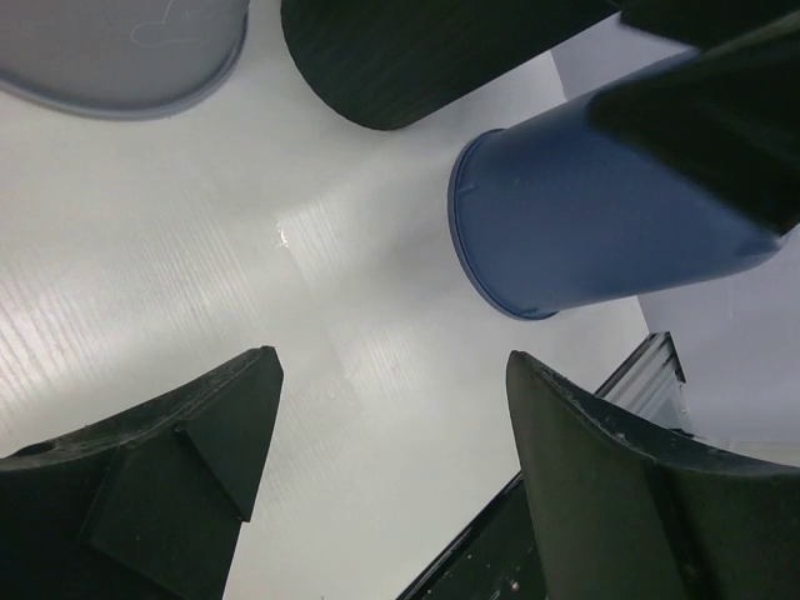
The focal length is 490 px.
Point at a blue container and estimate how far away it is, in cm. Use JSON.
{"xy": [568, 219], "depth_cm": 44.9}
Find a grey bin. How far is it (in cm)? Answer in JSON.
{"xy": [106, 59], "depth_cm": 30.5}
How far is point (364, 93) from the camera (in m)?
0.44
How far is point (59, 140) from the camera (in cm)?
33.7
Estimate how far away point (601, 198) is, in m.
0.42
